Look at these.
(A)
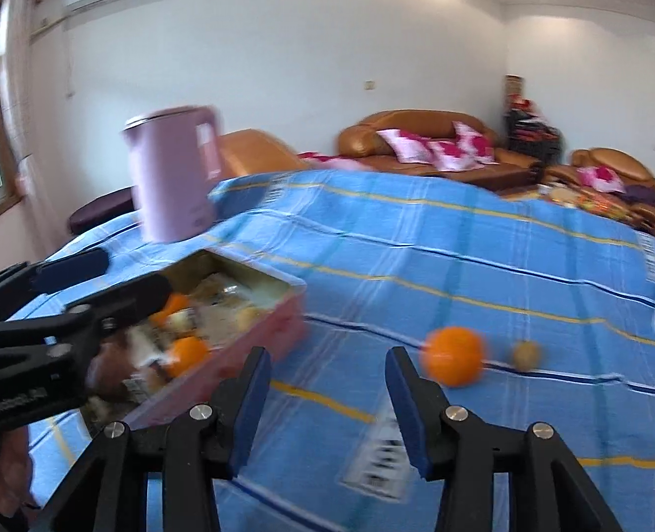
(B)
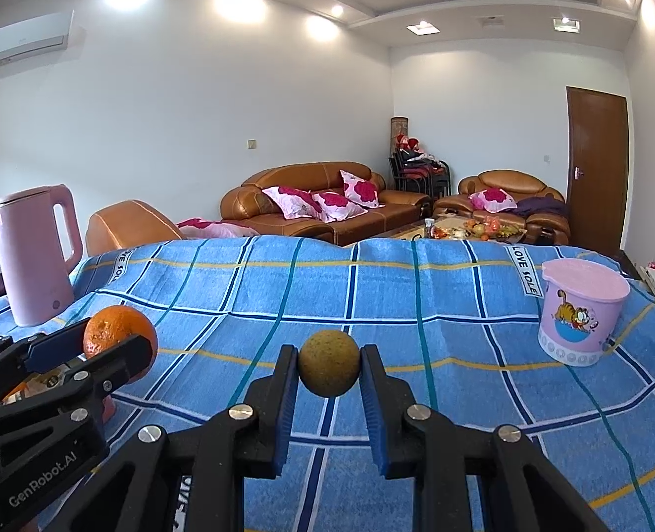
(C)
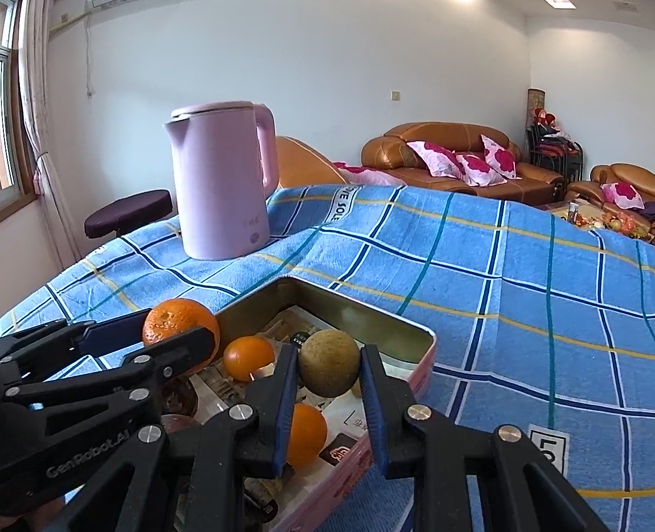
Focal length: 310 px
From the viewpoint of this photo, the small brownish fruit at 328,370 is 10.6 cm away.
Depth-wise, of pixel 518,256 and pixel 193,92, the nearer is pixel 518,256.
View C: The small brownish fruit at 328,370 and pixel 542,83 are 477.2 cm apart.
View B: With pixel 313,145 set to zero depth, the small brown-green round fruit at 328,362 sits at -303.1 cm.
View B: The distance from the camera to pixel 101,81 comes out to 147.4 cm.
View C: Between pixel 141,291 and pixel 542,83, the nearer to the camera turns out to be pixel 141,291.
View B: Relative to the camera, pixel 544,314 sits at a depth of 25.1 cm.
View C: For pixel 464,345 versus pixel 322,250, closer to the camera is pixel 464,345.
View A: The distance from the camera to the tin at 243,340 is 19.2 cm.
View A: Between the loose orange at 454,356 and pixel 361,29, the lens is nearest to the loose orange at 454,356.
